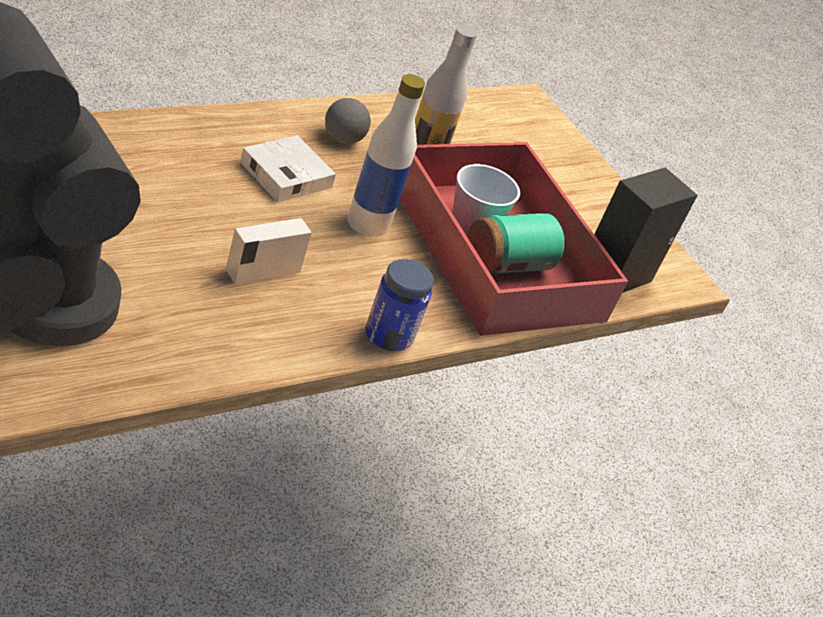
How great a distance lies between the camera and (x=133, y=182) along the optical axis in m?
1.280

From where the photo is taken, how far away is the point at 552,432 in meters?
2.521

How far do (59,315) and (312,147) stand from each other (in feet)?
1.783

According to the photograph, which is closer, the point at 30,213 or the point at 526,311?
the point at 30,213

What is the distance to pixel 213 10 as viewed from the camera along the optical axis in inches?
132.33

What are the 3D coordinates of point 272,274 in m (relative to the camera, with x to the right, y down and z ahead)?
(-0.174, -0.043, 1.557)

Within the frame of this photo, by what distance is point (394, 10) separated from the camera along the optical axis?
363.4 centimetres

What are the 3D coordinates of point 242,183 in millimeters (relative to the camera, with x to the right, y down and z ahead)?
(-229, -169, 1686)

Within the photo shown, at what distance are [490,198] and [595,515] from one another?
0.874m

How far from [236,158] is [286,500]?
0.734 meters

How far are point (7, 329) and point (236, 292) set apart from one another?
0.288 m

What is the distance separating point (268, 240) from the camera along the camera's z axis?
151.0 cm

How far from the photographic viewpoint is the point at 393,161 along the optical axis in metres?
1.595

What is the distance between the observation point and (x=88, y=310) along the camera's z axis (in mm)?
1386

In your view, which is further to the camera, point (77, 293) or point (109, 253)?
point (109, 253)

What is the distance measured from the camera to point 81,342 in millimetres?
1388
